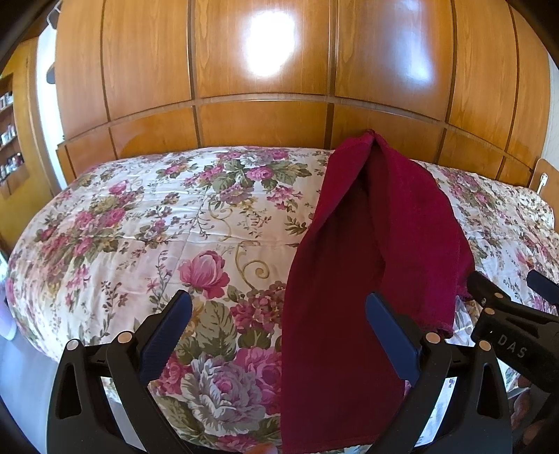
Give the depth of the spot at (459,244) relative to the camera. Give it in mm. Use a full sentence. The camera is separated from the spot at (459,244) by 210 millimeters.
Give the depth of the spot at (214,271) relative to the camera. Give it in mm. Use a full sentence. The camera is separated from the spot at (214,271) by 232 millimeters.
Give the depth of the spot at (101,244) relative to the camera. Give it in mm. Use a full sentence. The camera is separated from the spot at (101,244) by 254 millimeters.
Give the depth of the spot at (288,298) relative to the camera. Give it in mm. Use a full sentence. The camera is separated from the spot at (288,298) by 188 millimeters.
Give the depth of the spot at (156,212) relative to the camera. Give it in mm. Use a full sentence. The camera is separated from the spot at (156,212) by 322 millimeters.
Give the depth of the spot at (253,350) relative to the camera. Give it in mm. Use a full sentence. The camera is separated from the spot at (253,350) by 163 millimeters.
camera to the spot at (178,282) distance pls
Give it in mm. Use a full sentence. The z-distance from the camera to the spot at (178,282) is 216 millimeters.
